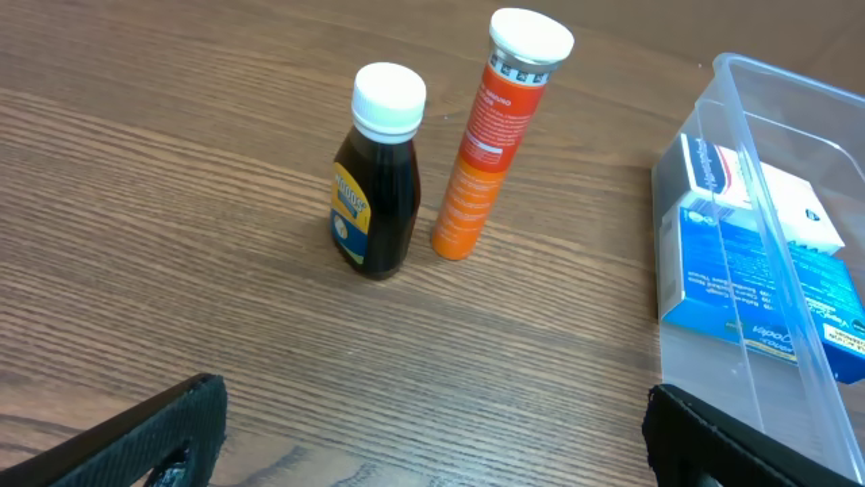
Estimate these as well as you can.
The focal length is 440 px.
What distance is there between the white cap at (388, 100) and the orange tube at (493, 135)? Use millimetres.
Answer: About 53 mm
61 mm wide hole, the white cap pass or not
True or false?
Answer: True
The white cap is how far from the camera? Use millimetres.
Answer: About 172 mm
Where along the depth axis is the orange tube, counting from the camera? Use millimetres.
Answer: About 199 mm
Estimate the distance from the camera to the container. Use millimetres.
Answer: About 160 mm
